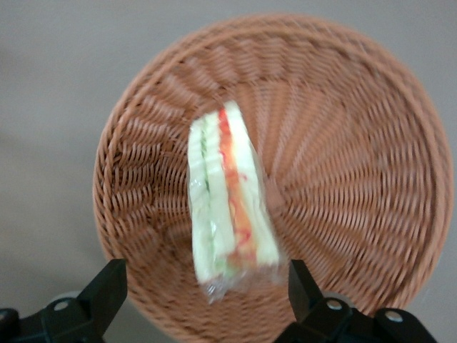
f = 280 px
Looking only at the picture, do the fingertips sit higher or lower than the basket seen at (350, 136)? lower
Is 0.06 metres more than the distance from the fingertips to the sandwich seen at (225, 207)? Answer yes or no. yes
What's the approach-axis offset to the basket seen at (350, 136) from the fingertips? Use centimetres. 10.5 centimetres
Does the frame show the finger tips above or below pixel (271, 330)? above
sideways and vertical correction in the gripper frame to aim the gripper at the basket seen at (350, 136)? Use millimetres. right: 124 millimetres, then up: 71 millimetres
